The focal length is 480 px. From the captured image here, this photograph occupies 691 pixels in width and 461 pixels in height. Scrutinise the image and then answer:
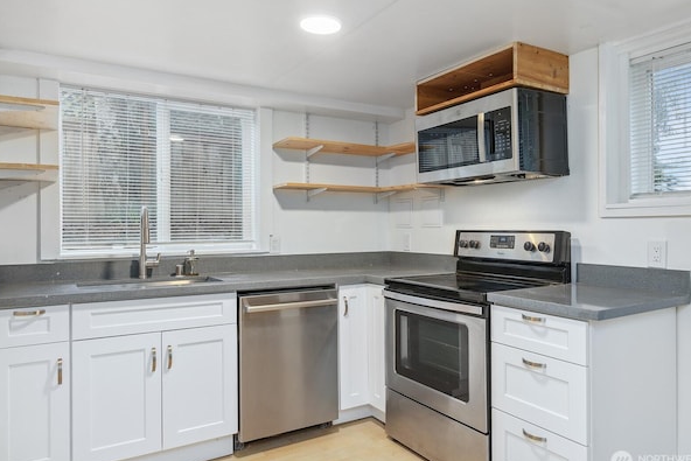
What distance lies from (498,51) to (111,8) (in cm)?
172

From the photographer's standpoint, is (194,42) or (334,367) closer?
(194,42)

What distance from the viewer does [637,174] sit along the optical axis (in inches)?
89.5

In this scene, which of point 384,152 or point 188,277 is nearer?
point 188,277

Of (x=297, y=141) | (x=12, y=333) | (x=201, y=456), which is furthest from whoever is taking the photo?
(x=297, y=141)

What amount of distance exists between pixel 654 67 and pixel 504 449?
6.08 ft

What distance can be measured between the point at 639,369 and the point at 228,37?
2251mm

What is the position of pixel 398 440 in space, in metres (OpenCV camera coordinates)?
(0.29, 1.15, 2.61)

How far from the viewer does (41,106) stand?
2120 mm

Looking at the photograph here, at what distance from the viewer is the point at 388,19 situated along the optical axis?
6.60ft

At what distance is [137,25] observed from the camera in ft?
6.73

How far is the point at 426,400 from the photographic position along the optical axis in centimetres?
240

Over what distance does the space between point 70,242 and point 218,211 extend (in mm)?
863

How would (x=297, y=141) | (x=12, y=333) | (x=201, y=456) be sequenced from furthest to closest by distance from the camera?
(x=297, y=141) → (x=201, y=456) → (x=12, y=333)

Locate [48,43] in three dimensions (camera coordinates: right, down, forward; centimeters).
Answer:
(-140, -88, 225)

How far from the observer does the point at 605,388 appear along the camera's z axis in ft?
5.82

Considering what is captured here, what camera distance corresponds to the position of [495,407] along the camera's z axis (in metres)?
2.08

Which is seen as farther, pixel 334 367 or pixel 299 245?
pixel 299 245

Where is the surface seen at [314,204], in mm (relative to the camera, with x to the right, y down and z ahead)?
(-221, -183, 3413)

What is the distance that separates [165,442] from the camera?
2.31 m

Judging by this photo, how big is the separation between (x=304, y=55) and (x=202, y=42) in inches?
19.5

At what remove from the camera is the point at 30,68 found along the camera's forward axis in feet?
7.88

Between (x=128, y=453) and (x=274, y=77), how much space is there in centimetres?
209
